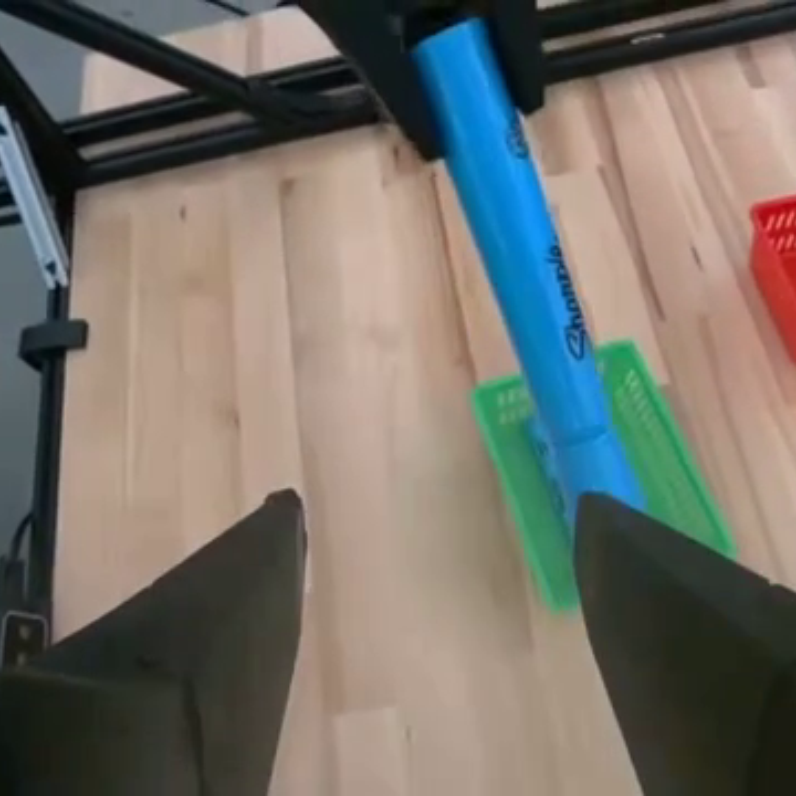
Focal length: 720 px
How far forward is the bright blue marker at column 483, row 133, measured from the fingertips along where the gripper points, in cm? 5.6
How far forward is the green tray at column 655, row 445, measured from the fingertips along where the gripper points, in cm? 32.5
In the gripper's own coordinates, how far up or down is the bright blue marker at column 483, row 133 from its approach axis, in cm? up: 5.6
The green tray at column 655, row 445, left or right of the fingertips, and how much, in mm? right: 169
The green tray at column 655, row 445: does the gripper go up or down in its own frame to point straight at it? down
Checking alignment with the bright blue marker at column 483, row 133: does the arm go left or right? right
